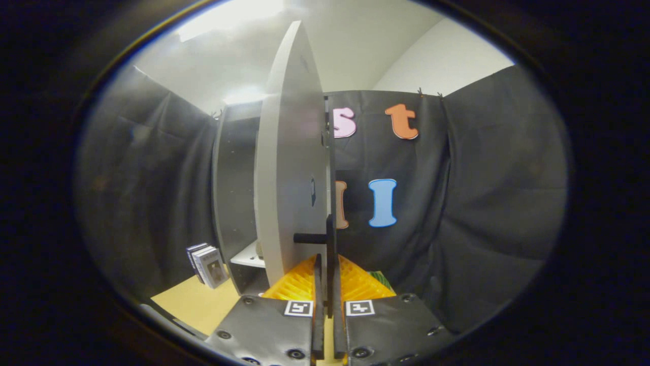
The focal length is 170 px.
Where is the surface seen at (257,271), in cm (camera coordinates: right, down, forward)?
(-34.7, 45.3, 65.7)

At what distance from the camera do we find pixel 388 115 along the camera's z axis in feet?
2.396

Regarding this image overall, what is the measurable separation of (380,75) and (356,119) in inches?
47.91

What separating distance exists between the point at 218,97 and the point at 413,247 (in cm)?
268.4

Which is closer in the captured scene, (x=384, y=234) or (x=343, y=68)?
(x=384, y=234)

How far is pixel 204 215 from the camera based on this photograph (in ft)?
2.912

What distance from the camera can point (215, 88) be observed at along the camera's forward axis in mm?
1335

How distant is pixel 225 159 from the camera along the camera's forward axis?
0.455m

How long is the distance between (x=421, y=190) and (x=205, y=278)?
3.905 ft

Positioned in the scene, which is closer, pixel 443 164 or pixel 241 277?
pixel 241 277

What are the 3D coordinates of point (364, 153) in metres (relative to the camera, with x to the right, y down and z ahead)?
(0.172, -0.204, 0.783)

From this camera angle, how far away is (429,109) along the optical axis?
668 millimetres

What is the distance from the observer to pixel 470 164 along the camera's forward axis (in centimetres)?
55.9

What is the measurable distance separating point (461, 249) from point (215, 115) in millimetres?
1941

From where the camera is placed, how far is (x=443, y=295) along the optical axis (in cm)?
61.2

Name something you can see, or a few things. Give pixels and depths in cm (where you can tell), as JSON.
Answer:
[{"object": "wooden tabletop", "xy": [193, 305]}, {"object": "slim black handle", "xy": [330, 239]}, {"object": "pale shelf", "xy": [249, 257], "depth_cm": 49.6}, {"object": "shoe cabinet", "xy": [233, 193], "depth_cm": 53.0}]

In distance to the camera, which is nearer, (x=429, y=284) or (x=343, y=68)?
(x=429, y=284)

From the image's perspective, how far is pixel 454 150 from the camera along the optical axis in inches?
25.65
